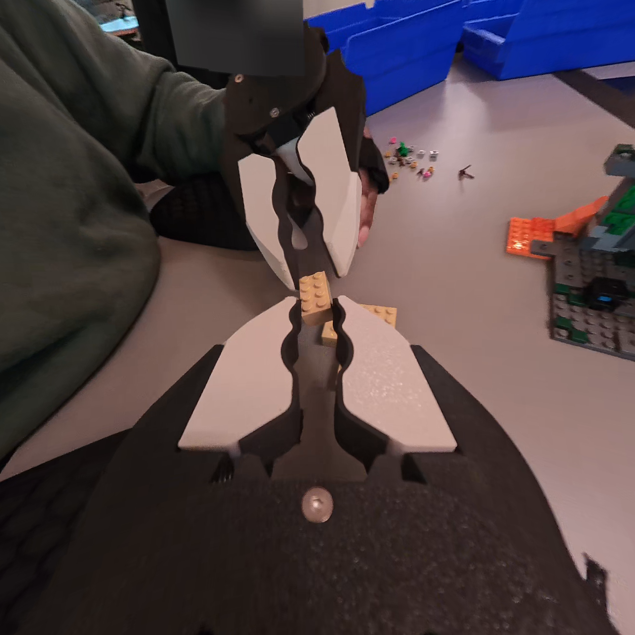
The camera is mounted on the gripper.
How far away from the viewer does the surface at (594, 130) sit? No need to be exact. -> 34 centimetres
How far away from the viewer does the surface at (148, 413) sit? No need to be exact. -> 7 centimetres
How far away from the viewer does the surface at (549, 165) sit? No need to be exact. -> 30 centimetres
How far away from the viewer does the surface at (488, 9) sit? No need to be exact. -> 53 centimetres
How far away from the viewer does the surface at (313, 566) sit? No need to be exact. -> 4 centimetres
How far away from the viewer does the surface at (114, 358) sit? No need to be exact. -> 21 centimetres
